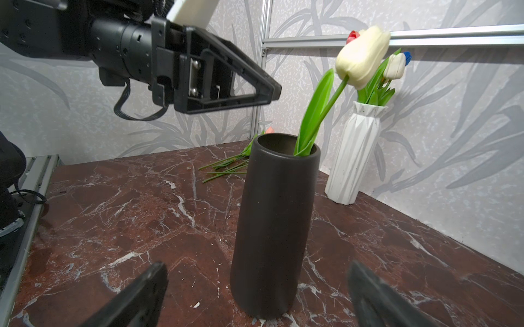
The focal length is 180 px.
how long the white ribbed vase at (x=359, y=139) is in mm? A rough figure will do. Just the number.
238

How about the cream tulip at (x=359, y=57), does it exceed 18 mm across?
yes

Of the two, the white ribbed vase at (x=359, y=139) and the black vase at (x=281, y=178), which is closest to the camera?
black vase

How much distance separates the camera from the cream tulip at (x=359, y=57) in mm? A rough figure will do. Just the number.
147

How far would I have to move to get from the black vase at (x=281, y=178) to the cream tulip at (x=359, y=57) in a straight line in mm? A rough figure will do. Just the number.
113

